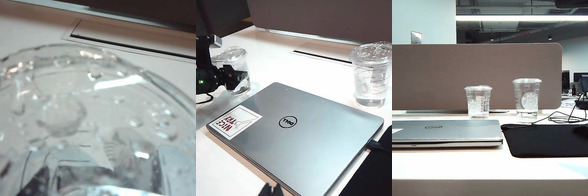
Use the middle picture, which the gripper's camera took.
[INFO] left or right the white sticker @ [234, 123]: left
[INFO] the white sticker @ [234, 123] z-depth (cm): 49.0
